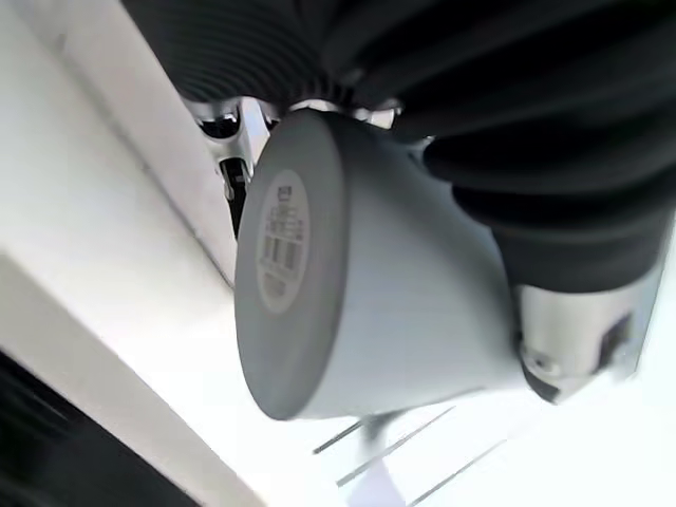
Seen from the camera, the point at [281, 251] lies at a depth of 9cm.
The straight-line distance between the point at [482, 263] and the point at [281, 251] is 5cm.
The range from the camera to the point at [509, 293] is 9cm.
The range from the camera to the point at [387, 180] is 8cm.
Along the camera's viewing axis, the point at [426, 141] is 7cm out.
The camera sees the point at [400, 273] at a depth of 7cm.
